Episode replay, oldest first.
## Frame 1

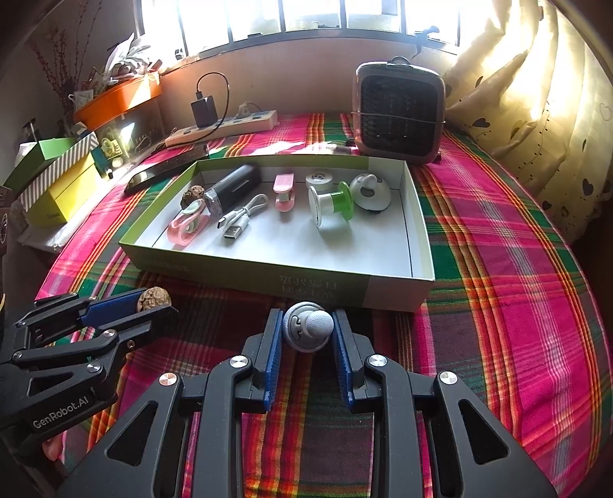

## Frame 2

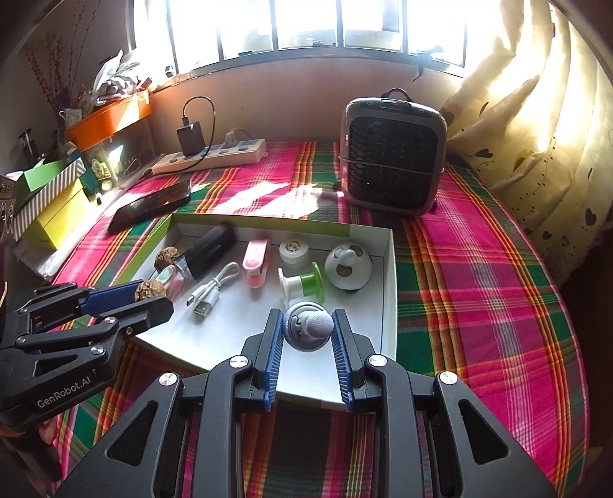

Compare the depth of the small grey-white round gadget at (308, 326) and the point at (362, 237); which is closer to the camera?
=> small grey-white round gadget at (308, 326)
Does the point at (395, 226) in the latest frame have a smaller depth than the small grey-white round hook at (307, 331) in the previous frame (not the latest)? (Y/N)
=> N
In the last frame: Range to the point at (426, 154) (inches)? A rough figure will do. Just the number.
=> 8
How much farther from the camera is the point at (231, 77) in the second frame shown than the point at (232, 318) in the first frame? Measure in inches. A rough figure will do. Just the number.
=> 10
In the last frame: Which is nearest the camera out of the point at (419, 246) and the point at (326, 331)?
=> point at (326, 331)
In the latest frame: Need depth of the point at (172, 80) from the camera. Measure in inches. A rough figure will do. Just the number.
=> 16
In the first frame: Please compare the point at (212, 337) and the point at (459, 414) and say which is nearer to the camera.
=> point at (459, 414)
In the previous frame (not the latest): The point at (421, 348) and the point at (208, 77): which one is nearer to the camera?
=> point at (421, 348)
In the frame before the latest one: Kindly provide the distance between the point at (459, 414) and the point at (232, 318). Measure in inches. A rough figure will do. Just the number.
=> 5
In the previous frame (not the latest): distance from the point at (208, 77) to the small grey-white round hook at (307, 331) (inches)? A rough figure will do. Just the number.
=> 25
